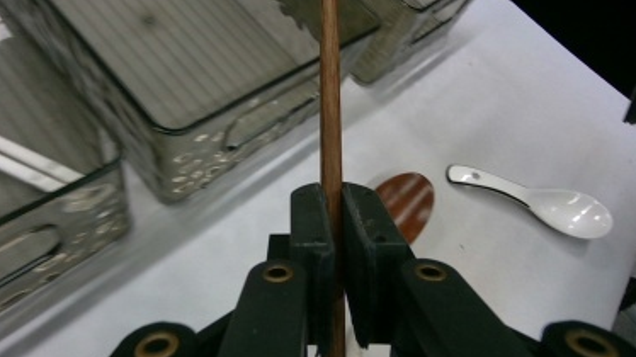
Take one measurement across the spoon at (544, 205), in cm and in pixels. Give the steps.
Physical size ≈ 13.5 cm
Edges: (447, 177), (610, 224)
Size in the image = √((610 − 447)² + (224 − 177)²) = 170 px
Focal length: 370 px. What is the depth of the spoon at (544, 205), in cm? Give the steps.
Depth = focal length × physical size ÷ size in the image = 370 × 13.5 ÷ 170 = 29.4 cm
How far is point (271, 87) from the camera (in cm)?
17.4
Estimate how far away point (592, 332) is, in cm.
5.6
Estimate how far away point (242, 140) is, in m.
0.206
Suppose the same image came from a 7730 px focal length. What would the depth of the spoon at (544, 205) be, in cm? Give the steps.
Depth = focal length × physical size ÷ size in the image = 7730 × 13.5 ÷ 170 = 613.9 cm
